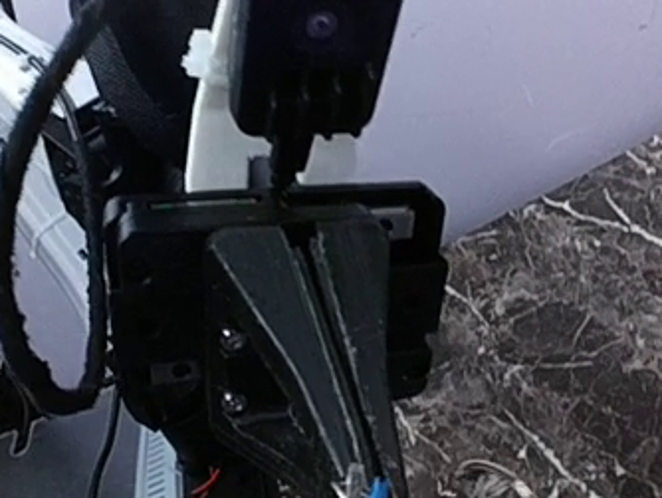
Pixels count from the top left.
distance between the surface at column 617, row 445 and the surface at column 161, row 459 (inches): 15
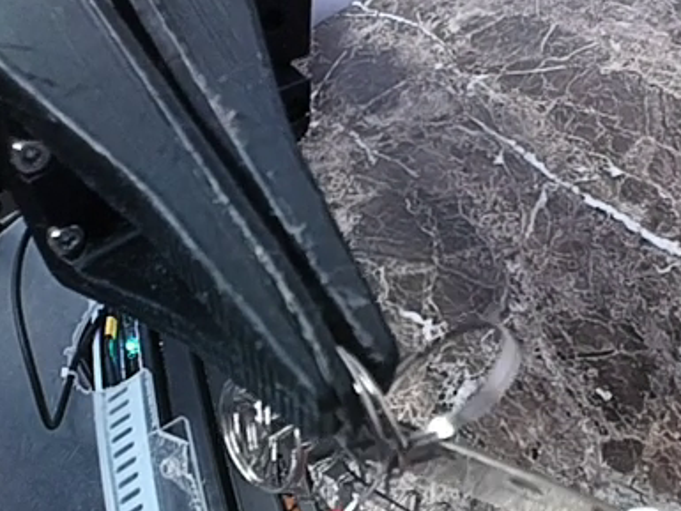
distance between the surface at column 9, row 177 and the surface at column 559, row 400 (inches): 9
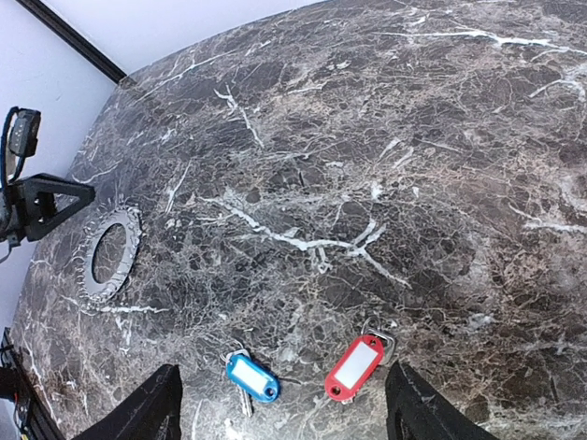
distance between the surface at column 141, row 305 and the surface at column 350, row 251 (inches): 9
